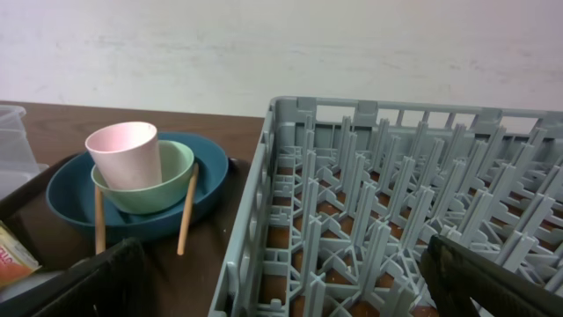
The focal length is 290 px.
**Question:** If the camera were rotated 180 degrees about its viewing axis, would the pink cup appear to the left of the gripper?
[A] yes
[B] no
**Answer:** B

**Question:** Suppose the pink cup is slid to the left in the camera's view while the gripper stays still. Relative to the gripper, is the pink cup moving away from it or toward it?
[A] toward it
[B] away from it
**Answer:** B

